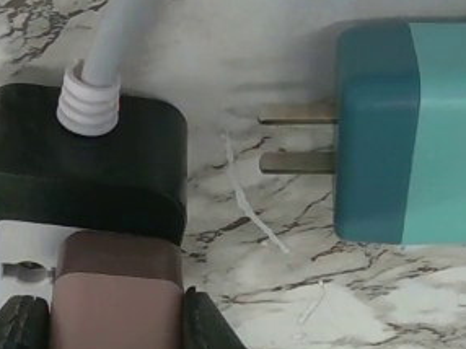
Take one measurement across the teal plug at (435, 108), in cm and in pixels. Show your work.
Actual size ≈ 4.3 cm
Edge pixels: (435, 23), (437, 241)
Size in the image = √((437 - 435)² + (241 - 23)²) = 218 px
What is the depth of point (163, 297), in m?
0.137
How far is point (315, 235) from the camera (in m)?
0.186
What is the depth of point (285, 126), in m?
0.165
